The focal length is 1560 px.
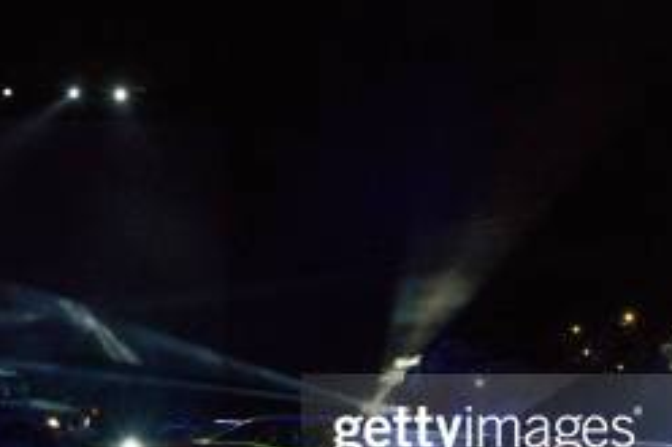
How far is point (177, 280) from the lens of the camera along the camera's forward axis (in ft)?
113

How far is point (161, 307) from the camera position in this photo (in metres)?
34.5

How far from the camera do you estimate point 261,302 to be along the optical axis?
113 feet

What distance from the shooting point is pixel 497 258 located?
3142 centimetres

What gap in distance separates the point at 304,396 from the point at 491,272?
17.2ft

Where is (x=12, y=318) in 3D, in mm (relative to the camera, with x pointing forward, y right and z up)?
(32843, -6887, -2020)

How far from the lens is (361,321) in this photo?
32.8m

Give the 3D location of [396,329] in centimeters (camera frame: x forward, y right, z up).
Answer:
(3254, 124, -218)

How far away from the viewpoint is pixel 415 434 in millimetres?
21749

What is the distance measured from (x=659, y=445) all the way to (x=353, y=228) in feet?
24.6

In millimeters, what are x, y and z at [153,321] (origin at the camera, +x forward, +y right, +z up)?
(34403, -4035, -2159)

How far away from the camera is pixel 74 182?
33.2 metres

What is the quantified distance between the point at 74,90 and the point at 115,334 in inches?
235

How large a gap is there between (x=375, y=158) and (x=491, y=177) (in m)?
2.39

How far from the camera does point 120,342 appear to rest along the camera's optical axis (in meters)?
34.2

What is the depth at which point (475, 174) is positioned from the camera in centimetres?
2930

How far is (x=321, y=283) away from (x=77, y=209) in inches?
216

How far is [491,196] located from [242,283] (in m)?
7.04
